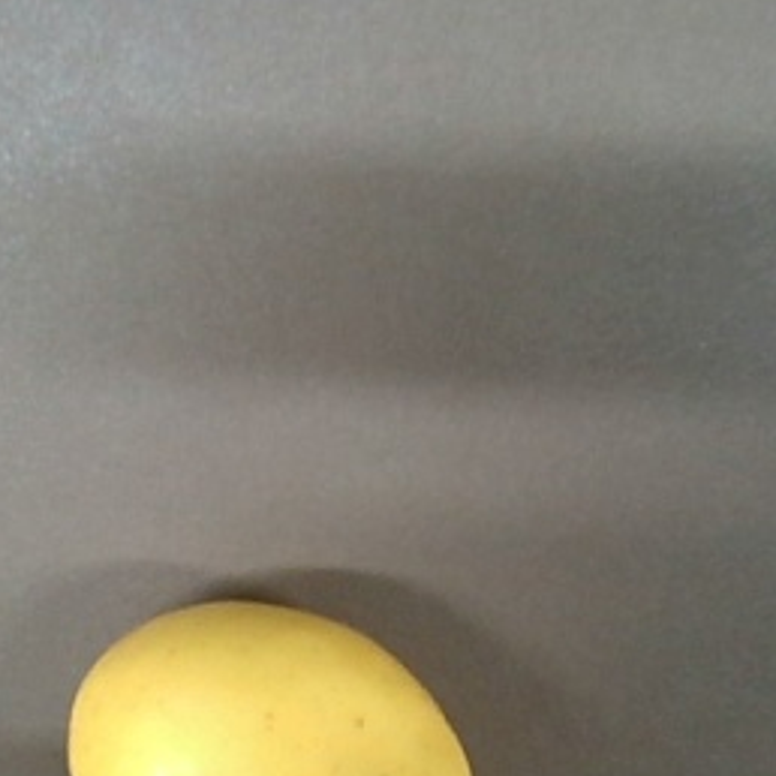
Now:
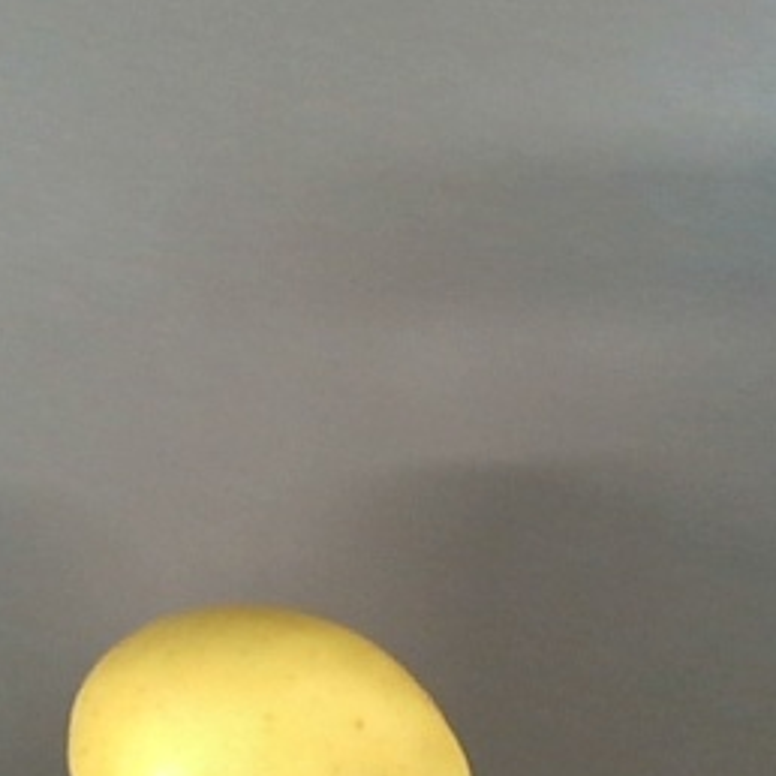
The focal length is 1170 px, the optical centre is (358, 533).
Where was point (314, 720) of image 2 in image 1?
moved
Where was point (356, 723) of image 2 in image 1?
moved
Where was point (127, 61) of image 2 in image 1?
out of view
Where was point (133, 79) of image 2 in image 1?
out of view
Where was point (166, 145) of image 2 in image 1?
out of view
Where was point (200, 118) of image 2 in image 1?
out of view
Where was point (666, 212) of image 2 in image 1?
out of view
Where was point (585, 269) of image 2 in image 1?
out of view
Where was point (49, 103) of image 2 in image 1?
out of view
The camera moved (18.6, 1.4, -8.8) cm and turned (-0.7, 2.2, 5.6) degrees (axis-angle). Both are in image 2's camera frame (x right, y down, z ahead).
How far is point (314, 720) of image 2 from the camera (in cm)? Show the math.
Same point in image 1: it moved, so can't triangulate
Depth ≈ 13.6 cm
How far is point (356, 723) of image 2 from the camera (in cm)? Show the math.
Same point in image 1: it moved, so can't triangulate
Depth ≈ 13.8 cm
